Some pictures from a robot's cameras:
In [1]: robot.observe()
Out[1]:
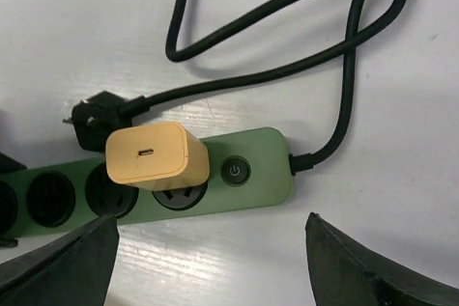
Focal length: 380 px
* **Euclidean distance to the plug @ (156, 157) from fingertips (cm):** 5.3
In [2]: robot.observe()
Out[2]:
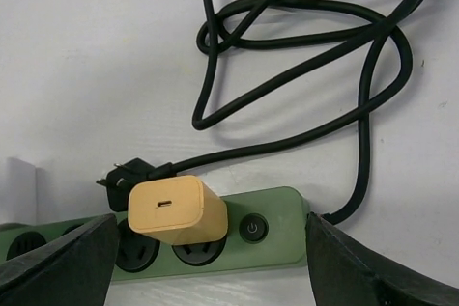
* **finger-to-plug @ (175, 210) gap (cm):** 4.7
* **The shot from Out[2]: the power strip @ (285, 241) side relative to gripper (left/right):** right
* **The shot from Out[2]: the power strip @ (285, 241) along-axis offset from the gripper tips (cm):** 3.0
